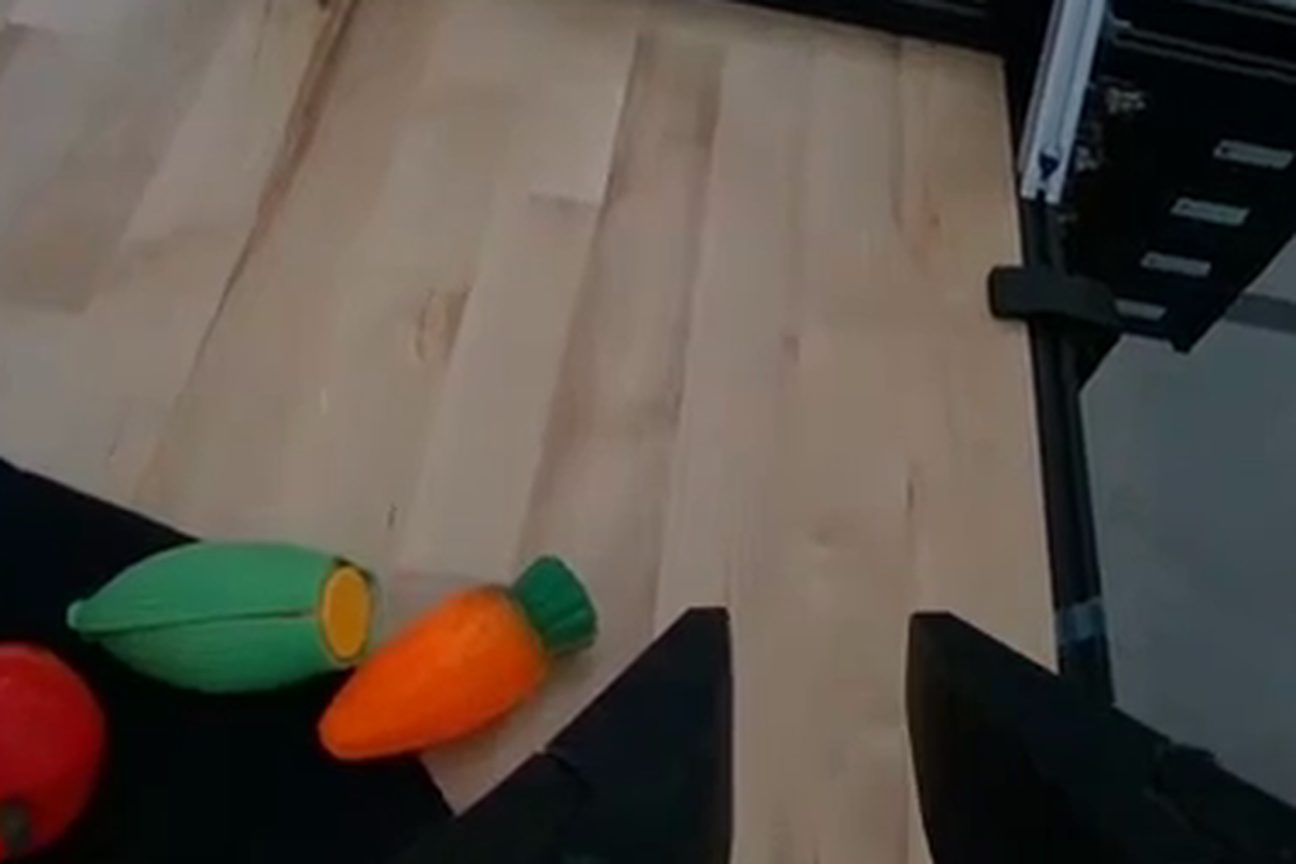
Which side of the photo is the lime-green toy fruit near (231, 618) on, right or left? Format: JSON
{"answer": "left"}
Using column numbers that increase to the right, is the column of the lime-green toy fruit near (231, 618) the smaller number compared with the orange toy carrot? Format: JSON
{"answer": "yes"}
